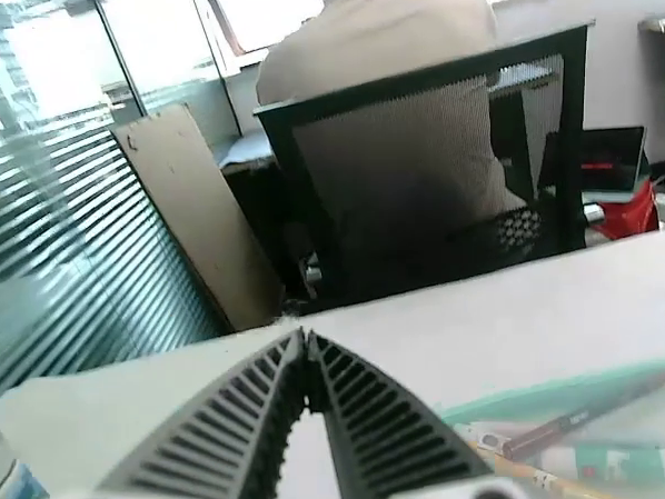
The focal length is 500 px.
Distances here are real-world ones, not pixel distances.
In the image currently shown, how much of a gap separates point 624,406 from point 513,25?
6.623 feet

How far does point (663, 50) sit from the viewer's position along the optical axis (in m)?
2.03

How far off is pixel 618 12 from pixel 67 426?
90.79 inches

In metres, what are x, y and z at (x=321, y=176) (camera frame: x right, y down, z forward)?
(-0.017, -0.118, 0.806)

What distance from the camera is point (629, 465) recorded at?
0.29 m

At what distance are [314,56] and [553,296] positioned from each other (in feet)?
1.89

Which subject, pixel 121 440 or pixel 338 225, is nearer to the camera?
pixel 121 440

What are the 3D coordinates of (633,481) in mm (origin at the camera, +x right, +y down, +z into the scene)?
(170, 131, 283)

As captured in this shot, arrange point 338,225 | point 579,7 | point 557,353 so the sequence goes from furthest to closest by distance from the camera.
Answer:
point 579,7 > point 338,225 > point 557,353

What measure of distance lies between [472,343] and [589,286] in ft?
0.39

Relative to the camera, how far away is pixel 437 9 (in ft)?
2.57

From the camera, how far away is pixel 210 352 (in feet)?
1.93

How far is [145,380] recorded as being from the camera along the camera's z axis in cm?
58.8

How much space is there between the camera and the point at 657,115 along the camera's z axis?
6.955 ft

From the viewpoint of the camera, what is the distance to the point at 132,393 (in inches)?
22.32

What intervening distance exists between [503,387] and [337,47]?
0.63 metres

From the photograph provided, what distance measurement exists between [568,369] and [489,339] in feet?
0.24

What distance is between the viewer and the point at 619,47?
203.0cm

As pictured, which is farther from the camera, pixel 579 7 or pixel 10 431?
pixel 579 7

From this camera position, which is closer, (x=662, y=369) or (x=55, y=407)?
(x=662, y=369)

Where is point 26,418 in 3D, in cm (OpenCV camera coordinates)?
(-37.7, 20.8, 61.9)

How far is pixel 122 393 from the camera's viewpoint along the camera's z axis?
1.891 feet

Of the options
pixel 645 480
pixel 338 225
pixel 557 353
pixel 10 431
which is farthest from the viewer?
pixel 338 225
